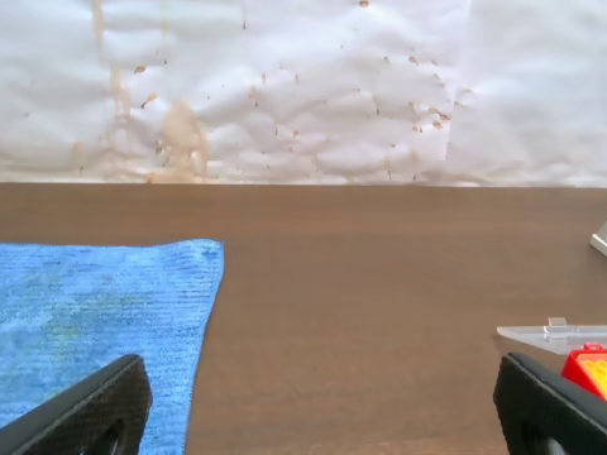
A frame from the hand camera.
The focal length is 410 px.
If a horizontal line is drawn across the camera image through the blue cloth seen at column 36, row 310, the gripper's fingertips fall below it.
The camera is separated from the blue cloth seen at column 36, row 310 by 353 mm.
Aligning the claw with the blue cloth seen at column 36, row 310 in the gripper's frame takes 254 mm left and 147 mm down.
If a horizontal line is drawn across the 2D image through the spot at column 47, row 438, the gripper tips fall above it.
